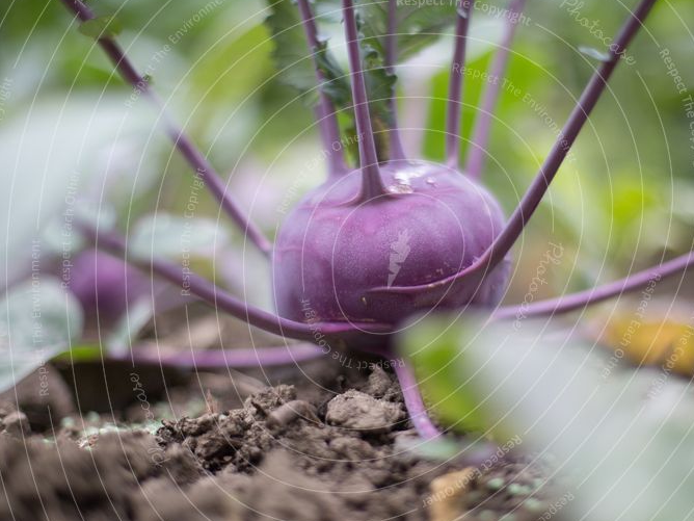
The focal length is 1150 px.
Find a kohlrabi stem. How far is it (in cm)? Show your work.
Pixel: (231, 301)
Edges: (81, 229), (386, 332)
Size in pixels = √((386 − 81)² + (332 − 229)²) = 322 px
Real size ≈ 10.0 cm
Distance from the camera = focal length × real size / size in pixels = 1150 × 10.0 / 322 = 35.7 cm
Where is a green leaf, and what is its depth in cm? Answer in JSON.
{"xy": [606, 431], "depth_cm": 34.6}
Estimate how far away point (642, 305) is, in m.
0.376
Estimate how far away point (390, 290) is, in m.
0.338
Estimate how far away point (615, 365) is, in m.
0.365
